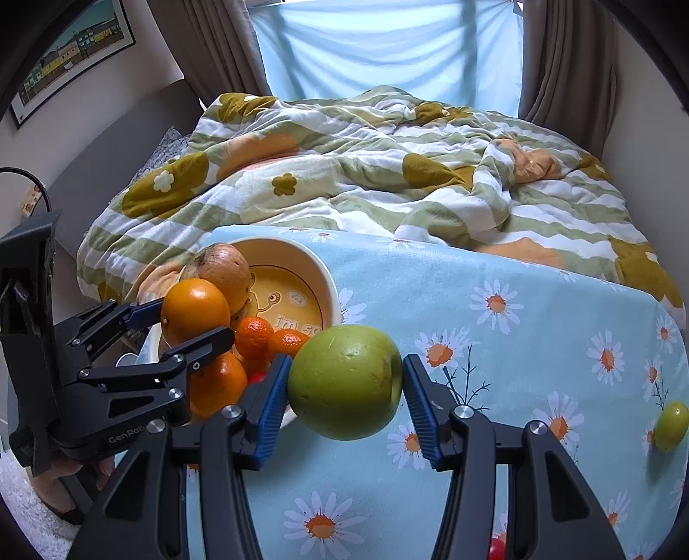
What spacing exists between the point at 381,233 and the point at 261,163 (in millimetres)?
452

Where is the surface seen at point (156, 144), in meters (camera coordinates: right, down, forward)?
(-0.933, -0.742, 0.896)

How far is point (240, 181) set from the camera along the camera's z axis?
2.066 ft

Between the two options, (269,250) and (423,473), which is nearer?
(423,473)

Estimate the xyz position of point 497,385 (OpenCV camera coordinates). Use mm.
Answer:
(123, 73, 180)

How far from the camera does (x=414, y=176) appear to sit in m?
0.561

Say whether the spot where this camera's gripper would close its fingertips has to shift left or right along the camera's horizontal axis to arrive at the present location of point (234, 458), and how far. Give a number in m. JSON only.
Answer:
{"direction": "left", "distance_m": 0.031}

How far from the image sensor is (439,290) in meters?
0.233

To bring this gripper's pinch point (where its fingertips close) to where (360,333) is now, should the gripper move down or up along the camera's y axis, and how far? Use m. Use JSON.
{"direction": "up", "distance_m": 0.021}

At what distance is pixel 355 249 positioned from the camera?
10.81 inches

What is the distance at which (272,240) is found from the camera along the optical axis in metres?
0.251

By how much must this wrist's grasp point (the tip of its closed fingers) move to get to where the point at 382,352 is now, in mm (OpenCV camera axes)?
(13, -14, -29)

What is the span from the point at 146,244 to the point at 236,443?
79.7 cm

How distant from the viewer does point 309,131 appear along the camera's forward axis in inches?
27.35

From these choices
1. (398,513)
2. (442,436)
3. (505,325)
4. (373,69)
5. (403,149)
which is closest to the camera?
(442,436)

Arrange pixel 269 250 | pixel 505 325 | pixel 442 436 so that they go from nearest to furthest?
1. pixel 442 436
2. pixel 505 325
3. pixel 269 250

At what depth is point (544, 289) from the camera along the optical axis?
213mm

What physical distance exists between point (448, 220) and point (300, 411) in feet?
1.363

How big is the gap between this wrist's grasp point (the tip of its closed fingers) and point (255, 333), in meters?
0.097

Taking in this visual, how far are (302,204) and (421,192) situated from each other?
28.4 centimetres

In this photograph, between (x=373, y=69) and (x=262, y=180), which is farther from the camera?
(x=373, y=69)

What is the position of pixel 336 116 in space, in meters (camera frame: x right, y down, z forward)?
(-0.027, -0.563, 0.702)

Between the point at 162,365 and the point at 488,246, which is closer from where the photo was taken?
the point at 162,365

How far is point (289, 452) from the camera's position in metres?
0.181

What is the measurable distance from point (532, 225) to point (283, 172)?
0.623 m

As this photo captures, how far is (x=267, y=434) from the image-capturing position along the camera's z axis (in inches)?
2.80

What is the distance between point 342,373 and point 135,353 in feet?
4.143
